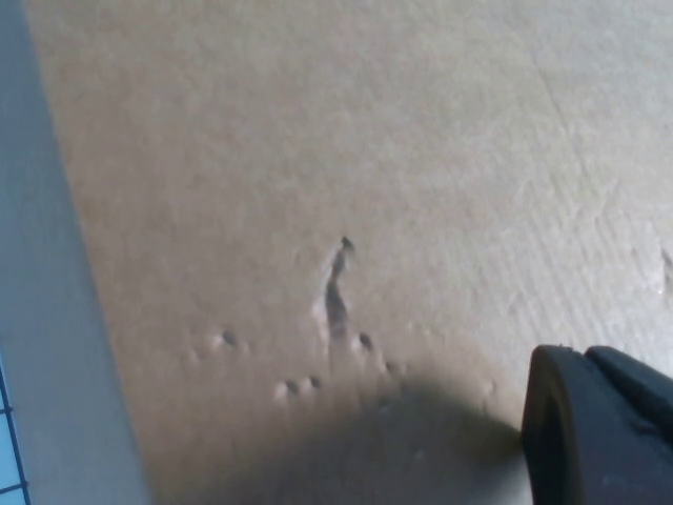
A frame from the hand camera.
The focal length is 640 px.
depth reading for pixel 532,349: 12.2 cm
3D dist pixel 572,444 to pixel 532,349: 4.0 cm
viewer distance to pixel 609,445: 8.3 cm
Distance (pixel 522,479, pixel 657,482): 4.4 cm
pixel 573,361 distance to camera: 10.8 cm
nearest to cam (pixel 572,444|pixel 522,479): Pixel 572,444
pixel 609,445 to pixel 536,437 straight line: 2.7 cm
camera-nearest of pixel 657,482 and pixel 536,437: Pixel 657,482
